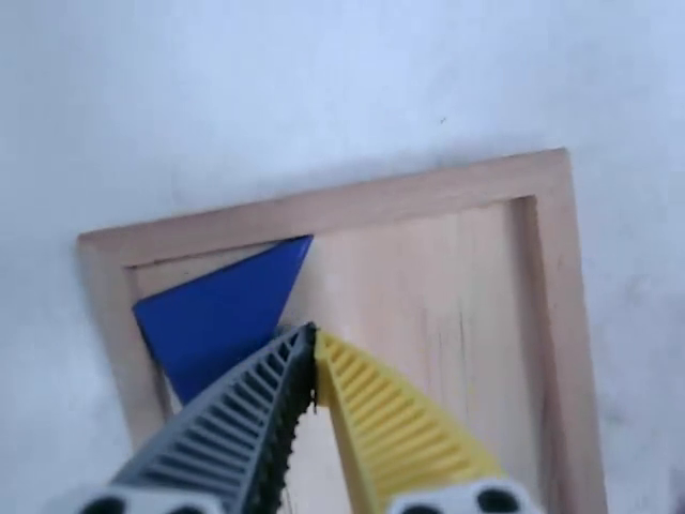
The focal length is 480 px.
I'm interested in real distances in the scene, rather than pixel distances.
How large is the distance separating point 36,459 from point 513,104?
158mm

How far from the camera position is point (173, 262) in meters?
0.12

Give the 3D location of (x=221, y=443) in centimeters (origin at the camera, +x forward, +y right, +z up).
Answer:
(8.5, -2.1, -3.3)

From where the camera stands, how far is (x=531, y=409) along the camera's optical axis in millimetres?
133

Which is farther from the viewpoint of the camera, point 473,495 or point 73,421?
point 73,421

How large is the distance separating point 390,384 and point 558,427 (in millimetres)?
61

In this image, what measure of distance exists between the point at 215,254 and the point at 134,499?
0.211ft

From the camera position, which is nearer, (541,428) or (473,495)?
(473,495)

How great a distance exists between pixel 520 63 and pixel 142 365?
124 mm

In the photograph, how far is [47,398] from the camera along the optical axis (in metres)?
0.13

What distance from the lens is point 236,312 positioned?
0.404 ft

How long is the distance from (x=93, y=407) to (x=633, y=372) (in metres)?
0.15

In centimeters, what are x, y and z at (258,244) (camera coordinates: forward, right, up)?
(12.4, -2.2, 0.4)

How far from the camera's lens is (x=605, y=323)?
0.427ft

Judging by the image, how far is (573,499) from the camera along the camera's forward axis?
137 mm

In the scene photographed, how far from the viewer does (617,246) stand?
0.13 m

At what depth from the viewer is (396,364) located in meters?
0.13

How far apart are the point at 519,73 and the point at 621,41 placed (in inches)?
1.02

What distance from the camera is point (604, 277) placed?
128 millimetres

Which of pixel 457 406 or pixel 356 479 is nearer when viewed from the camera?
pixel 356 479

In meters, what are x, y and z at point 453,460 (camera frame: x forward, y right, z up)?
(0.085, 0.019, -0.035)
